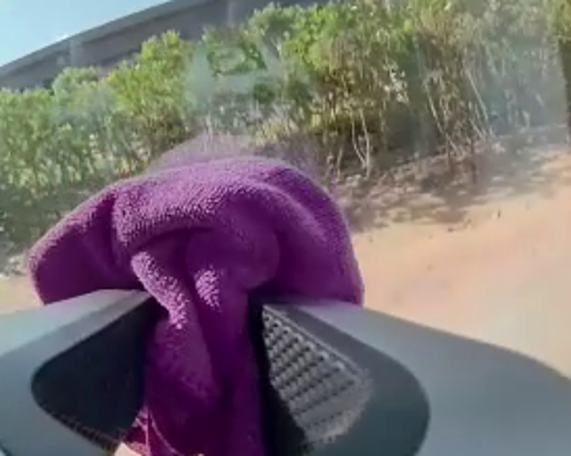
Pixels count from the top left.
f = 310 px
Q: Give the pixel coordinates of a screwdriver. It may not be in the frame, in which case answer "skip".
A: skip
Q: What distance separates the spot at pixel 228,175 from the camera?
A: 0.095 m
